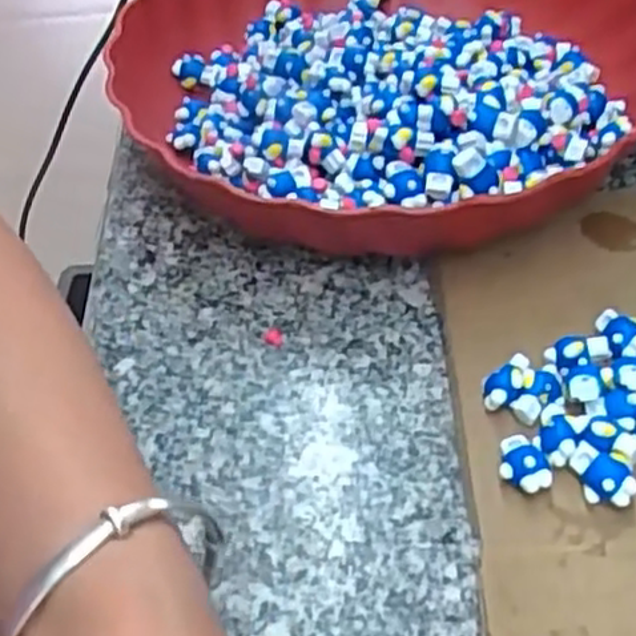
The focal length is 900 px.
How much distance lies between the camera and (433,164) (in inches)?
13.09

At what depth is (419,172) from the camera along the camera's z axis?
1.114 ft

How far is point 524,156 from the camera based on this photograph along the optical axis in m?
0.354

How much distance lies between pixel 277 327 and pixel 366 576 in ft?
0.359

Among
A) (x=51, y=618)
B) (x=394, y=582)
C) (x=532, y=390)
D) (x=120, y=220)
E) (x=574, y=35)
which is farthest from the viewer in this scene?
(x=574, y=35)

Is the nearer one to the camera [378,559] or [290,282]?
[378,559]

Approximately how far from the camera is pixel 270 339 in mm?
347

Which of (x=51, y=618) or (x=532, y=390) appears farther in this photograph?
(x=532, y=390)

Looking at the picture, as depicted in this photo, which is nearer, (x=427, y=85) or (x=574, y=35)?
(x=427, y=85)

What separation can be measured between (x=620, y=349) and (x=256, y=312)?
138 millimetres

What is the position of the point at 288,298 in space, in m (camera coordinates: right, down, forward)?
(-0.012, -0.008, 0.362)

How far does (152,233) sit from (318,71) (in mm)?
106

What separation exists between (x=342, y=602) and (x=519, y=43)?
0.284 metres

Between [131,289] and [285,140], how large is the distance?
9.0 cm

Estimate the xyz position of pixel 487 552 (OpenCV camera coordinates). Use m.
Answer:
(0.053, 0.073, 0.280)

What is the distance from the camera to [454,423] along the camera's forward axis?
319 mm

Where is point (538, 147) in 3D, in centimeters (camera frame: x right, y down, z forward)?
(8.6, -6.7, 35.6)

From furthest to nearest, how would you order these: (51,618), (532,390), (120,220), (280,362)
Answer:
(120,220) > (280,362) > (532,390) > (51,618)

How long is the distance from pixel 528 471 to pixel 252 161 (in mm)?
169

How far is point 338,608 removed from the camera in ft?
0.895

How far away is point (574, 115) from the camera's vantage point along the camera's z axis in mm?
368

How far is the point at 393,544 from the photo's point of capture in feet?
0.941

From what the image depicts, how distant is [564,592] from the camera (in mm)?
271
